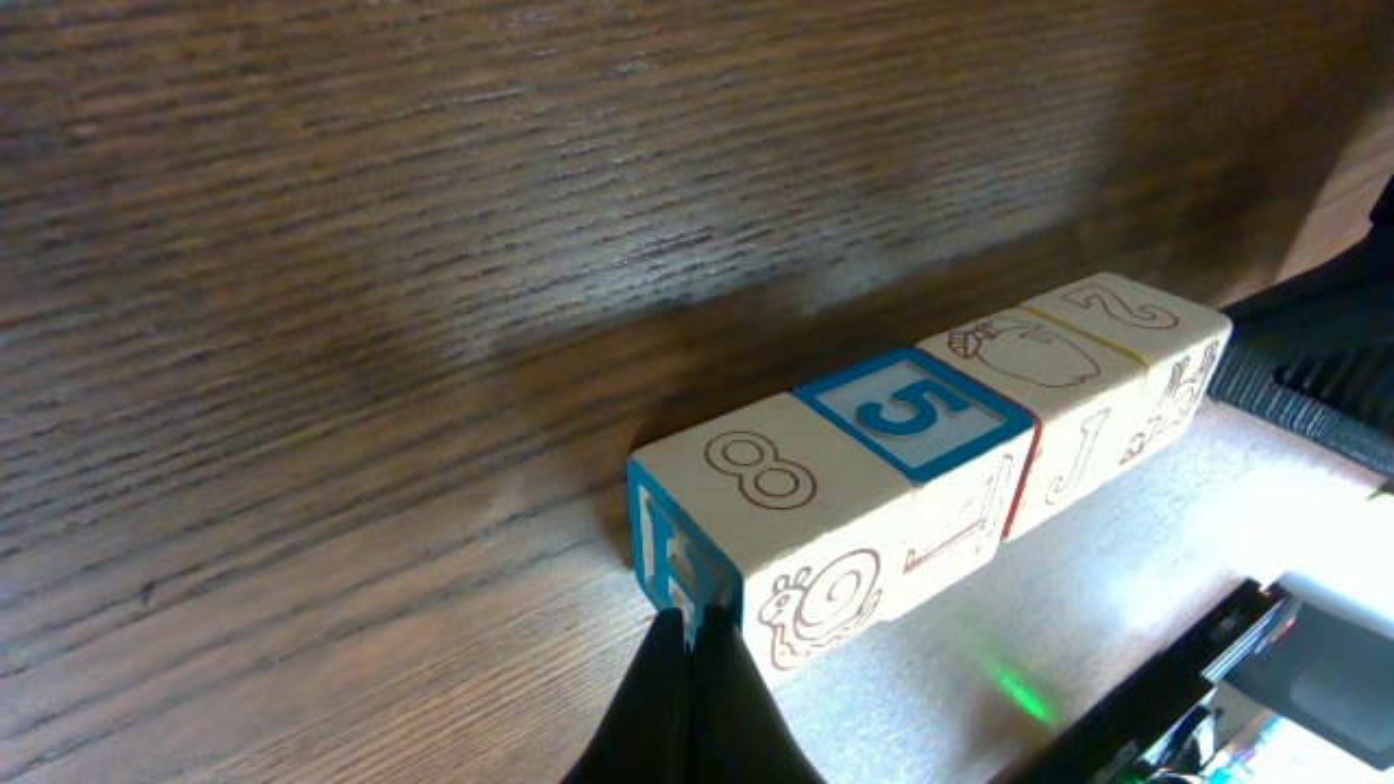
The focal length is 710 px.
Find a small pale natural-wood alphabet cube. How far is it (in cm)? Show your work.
Position in the image: (1033, 360)
Opposite edges: (1010, 311), (1091, 489)
Size in pixels = √((1091 - 1010)² + (489 - 311)²) = 196 px
Physical size ≈ 3.8 cm
Distance = focal length · physical size / size in pixels = 710 · 3.8 / 196 = 13.8 cm
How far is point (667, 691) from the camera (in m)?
0.07
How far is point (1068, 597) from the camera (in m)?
0.27
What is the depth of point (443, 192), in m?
0.08
